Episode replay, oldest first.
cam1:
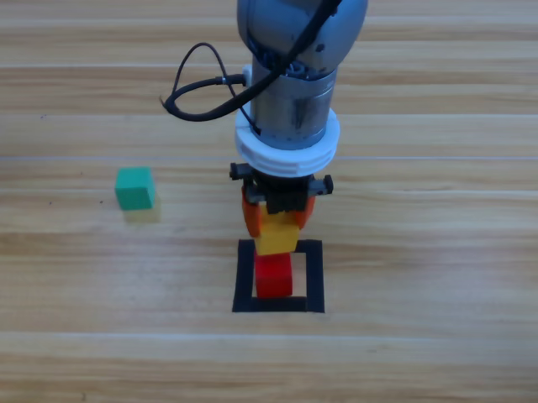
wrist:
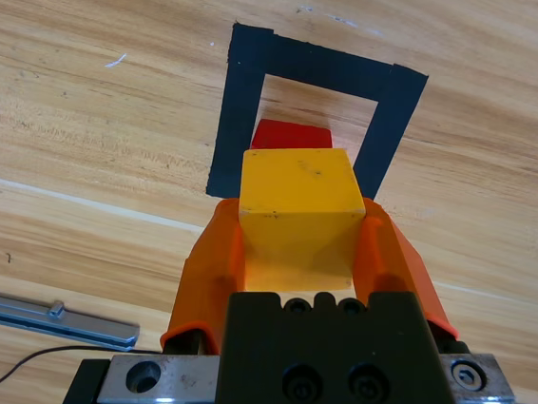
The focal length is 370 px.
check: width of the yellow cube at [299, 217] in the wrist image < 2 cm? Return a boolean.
False

